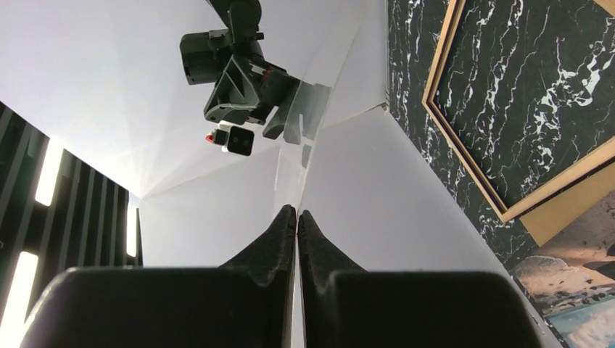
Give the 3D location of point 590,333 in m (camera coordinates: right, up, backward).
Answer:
(0.494, -0.268, -0.532)

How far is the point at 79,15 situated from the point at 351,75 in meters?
0.727

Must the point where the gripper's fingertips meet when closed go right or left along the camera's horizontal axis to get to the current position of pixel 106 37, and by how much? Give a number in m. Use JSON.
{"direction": "left", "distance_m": 0.433}

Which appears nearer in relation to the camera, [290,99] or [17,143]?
[290,99]

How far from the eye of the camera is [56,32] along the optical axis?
0.651m

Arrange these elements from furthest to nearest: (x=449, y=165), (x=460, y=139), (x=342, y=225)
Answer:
(x=342, y=225) > (x=449, y=165) > (x=460, y=139)

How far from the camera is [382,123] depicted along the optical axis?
1.114 metres

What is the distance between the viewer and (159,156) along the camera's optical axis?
100.7cm

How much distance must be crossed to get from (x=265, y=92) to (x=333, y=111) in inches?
28.08

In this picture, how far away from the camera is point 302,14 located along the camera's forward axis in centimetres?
81.1

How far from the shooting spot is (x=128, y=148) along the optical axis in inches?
36.97

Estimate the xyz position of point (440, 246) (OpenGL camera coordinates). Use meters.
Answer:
(0.372, -0.188, -0.837)

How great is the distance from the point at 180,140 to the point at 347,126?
57.5 cm

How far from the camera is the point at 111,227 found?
8.305 ft

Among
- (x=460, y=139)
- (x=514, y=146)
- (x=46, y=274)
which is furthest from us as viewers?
(x=46, y=274)

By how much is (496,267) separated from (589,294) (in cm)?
27.2

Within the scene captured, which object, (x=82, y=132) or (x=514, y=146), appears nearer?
(x=514, y=146)

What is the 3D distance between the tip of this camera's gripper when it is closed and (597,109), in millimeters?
433

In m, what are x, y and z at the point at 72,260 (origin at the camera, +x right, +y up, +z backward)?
(-1.504, -0.548, -2.026)

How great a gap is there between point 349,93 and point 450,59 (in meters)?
0.472

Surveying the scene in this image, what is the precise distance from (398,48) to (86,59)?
2.500 ft

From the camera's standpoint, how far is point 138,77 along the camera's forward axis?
0.783 m

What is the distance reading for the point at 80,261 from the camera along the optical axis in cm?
208.9

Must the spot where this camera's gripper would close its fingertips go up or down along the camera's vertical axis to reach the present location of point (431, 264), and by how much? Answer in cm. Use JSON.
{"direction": "down", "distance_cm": 21.3}

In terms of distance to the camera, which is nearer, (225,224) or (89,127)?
(89,127)

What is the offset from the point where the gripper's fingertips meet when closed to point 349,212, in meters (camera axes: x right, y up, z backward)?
(0.146, -0.089, -0.807)

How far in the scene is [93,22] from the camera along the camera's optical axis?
65.9 cm
